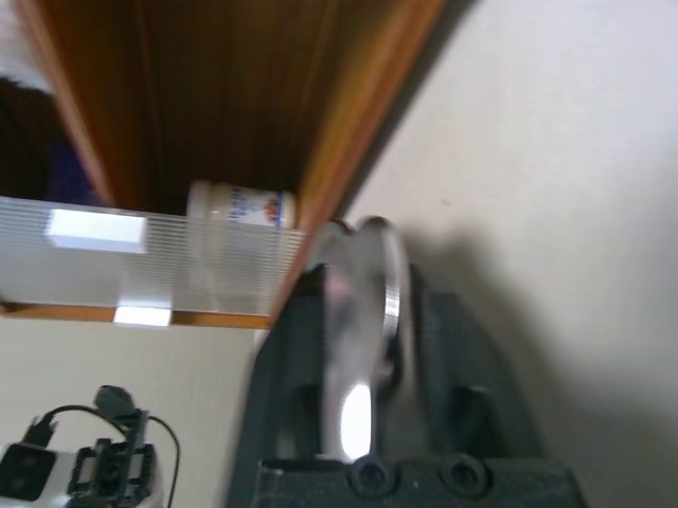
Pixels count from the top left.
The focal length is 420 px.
The estimated depth of point column 531, row 47 from the camera is 5 inches.
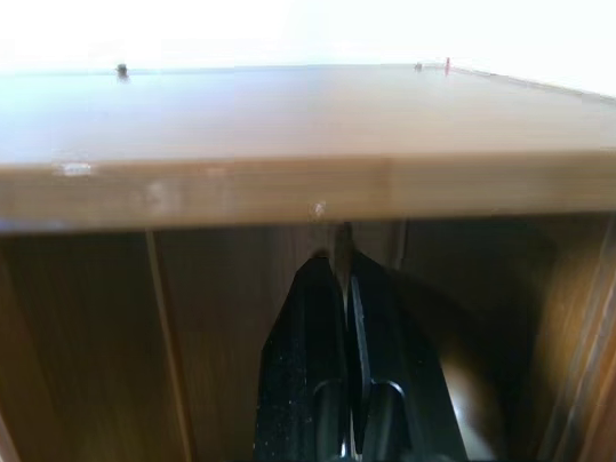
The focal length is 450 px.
The estimated depth of point column 29, row 407 from the camera is 4 inches.
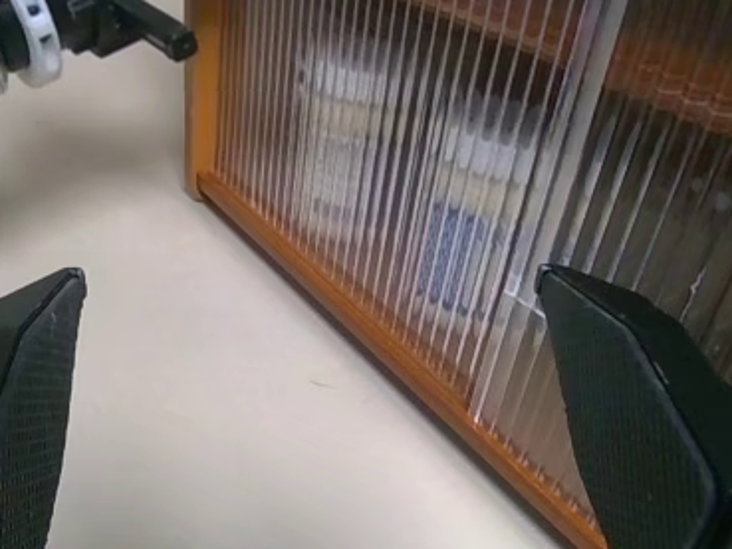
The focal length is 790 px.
The estimated depth of point column 709, row 306 from the camera is 9 inches.
